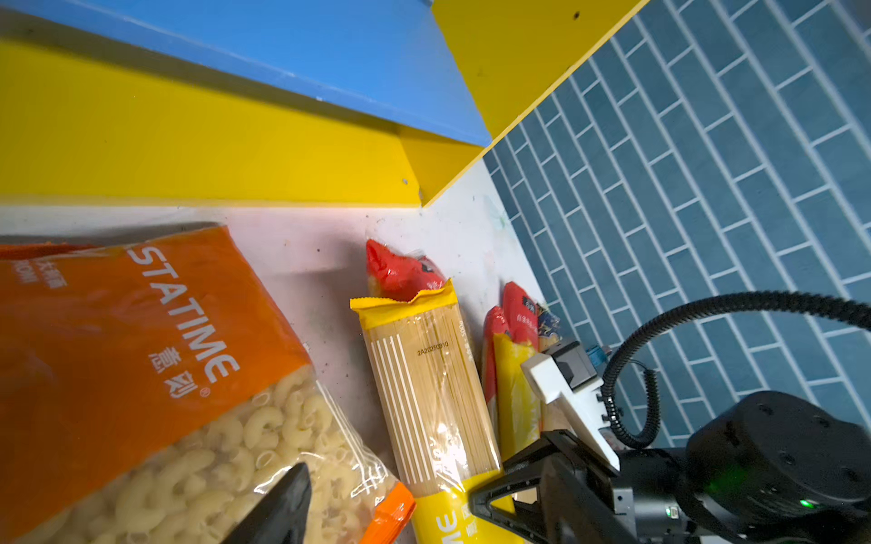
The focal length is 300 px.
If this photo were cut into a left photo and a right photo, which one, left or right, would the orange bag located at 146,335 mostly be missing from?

right

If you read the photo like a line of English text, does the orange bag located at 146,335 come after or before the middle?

before

